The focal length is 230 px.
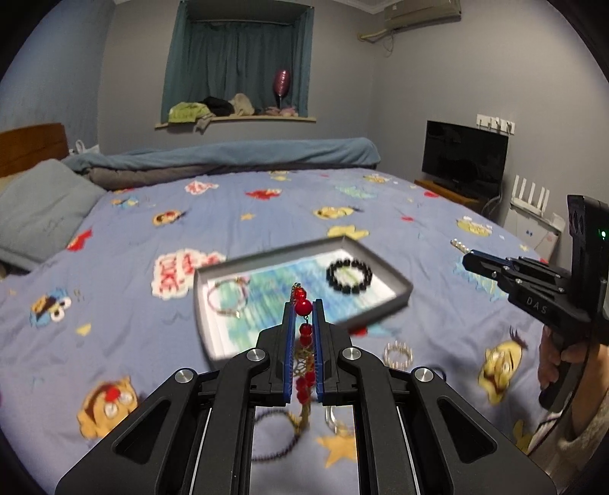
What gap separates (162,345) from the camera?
251 mm

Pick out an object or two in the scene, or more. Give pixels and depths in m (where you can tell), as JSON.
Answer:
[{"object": "pink cord bracelet", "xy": [228, 299]}, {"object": "TV", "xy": [464, 160], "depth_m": 1.281}, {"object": "tray", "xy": [404, 291], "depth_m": 0.315}, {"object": "red bead bracelet", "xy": [303, 309]}, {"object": "black bead bracelet", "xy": [348, 274]}, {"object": "pearl ring clip", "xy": [399, 355]}]

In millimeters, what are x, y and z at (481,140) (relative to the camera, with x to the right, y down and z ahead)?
(1181, -740, 1097)

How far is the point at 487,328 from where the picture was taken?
27.1 centimetres

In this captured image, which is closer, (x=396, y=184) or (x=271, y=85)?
(x=396, y=184)

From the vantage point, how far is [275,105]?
2.487 metres

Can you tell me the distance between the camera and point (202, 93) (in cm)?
207.6

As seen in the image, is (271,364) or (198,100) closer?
(271,364)

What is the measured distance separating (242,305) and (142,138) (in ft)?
7.423

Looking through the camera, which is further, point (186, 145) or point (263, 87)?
point (263, 87)

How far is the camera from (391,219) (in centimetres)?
63.8

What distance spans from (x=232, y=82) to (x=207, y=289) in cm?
279.2

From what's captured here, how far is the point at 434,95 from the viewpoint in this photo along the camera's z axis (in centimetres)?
145.0

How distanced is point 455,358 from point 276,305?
0.266 metres

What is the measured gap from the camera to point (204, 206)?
0.700 metres

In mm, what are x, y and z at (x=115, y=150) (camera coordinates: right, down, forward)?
(-1824, -976, 1560)

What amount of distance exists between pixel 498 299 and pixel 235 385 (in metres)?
0.482

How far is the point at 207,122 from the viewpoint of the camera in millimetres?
1821
